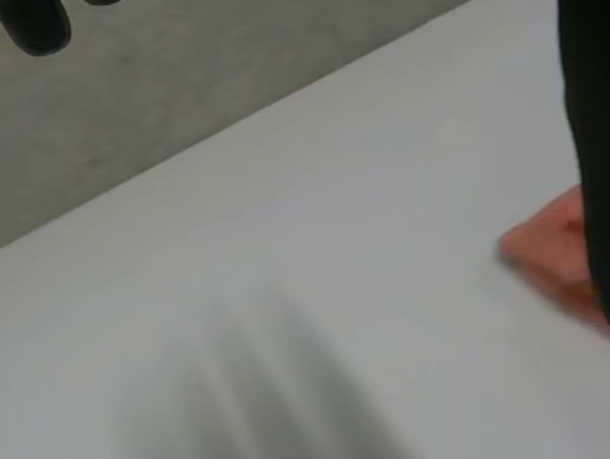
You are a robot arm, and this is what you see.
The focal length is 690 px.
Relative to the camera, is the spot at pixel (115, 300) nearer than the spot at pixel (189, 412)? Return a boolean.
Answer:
False
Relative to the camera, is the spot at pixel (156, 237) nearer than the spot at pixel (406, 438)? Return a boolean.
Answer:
False
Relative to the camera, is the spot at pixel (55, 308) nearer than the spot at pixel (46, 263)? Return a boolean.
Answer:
True
